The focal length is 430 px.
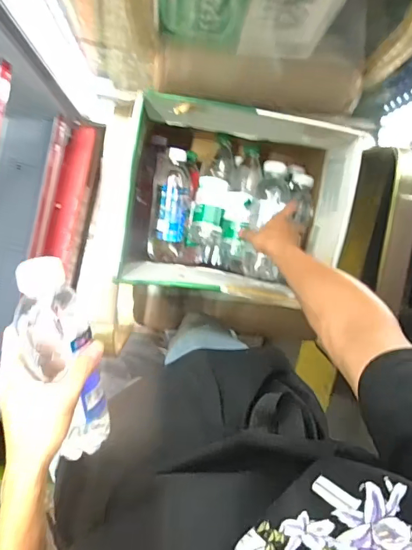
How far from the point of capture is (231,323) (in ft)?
3.478

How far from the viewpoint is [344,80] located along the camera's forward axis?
41.26 inches

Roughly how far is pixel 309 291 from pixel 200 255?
17.08 inches

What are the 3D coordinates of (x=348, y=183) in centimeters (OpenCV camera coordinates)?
(22.5, -14.5, 67.1)

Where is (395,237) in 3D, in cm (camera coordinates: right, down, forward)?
(37.6, -7.4, 84.3)

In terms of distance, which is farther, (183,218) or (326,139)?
(183,218)

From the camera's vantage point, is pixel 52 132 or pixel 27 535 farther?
pixel 52 132

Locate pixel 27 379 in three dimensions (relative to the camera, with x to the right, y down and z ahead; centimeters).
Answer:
(-17.3, 10.1, 41.1)

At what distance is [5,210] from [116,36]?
72.7 centimetres

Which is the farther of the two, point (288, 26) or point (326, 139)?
point (288, 26)

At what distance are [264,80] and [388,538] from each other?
1.110m

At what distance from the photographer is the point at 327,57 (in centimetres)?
103.6

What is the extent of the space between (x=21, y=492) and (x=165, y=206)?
560mm

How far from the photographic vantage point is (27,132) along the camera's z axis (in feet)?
3.735

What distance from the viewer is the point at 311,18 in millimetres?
830

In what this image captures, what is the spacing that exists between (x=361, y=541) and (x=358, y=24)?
114.4 centimetres

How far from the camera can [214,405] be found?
429mm

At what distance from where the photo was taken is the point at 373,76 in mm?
1015

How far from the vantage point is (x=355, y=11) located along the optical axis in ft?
3.365

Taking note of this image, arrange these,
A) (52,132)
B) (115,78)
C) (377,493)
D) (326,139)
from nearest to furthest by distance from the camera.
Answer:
(377,493), (326,139), (52,132), (115,78)

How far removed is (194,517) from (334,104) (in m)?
1.061

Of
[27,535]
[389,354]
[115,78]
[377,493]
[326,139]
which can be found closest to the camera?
[377,493]

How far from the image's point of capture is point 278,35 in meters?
0.867
